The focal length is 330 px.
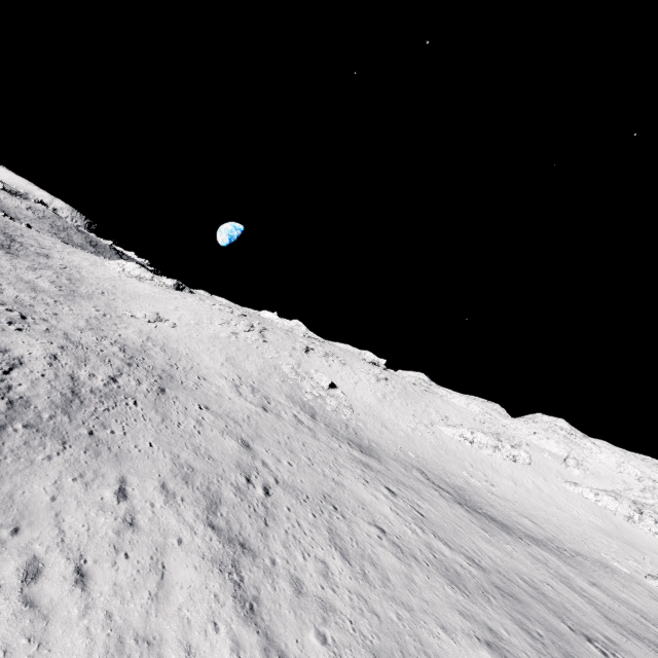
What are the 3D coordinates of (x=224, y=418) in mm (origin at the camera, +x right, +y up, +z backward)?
(-6621, -5708, -20875)

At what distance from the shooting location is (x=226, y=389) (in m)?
27.4

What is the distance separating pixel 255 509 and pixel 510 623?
449 inches

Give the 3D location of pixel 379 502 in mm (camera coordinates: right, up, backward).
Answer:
(2992, -10186, -19344)

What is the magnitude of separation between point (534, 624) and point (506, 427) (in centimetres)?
4652

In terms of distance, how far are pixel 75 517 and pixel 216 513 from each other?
448cm

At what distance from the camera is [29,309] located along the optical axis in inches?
941

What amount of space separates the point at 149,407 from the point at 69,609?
36.4ft

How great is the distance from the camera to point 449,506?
80.8ft

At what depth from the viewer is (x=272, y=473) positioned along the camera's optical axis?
17062mm

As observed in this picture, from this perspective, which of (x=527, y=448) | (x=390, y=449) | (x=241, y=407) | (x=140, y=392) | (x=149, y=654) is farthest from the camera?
(x=527, y=448)

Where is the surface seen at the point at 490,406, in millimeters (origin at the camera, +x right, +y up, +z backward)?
(31838, -15262, -64688)

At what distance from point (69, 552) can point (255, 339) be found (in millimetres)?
36051

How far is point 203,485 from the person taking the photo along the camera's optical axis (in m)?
13.6

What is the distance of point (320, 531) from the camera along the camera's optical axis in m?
14.2

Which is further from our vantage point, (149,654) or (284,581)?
(284,581)

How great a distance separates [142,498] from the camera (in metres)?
11.5

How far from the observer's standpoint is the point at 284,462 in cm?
1891

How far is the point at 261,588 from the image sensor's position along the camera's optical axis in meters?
10.2

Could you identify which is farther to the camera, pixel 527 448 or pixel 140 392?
pixel 527 448

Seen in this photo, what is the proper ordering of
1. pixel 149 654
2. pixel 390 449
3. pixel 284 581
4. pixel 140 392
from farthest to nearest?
pixel 390 449 → pixel 140 392 → pixel 284 581 → pixel 149 654

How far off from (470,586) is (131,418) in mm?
17426
